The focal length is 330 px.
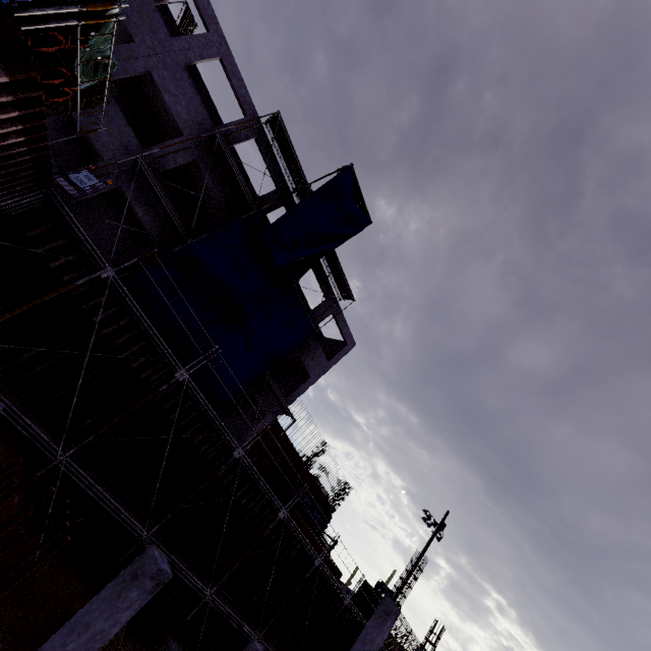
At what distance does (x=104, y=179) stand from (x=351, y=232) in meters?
13.5

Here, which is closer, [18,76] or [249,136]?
[18,76]

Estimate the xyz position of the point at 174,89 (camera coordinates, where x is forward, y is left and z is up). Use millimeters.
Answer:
(16031, 7440, 11648)

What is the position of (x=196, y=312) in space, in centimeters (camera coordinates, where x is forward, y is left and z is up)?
(1600, 632, 62)

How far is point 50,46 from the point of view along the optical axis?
471 cm

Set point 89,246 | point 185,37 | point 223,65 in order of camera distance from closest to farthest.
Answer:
1. point 89,246
2. point 185,37
3. point 223,65

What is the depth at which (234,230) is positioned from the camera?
55.0ft

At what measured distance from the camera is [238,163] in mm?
22391

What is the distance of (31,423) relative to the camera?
29.1ft

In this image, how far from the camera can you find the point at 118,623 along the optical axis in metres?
6.76

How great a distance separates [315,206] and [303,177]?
180cm

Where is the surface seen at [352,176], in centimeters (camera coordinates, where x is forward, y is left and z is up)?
(2194, -182, 1004)

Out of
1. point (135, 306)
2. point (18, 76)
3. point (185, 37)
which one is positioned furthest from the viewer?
point (185, 37)

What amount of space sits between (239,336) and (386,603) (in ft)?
44.5

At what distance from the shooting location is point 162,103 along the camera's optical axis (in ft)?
56.2

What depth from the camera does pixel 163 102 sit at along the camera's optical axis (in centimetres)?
1700

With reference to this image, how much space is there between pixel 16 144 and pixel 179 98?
1351cm

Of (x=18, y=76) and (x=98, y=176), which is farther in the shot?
(x=98, y=176)

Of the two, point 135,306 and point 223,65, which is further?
point 223,65

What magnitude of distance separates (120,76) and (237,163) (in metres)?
8.24

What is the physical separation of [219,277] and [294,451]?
13.3 meters

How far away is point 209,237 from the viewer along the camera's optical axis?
52.5 feet

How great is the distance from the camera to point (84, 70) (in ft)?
18.9
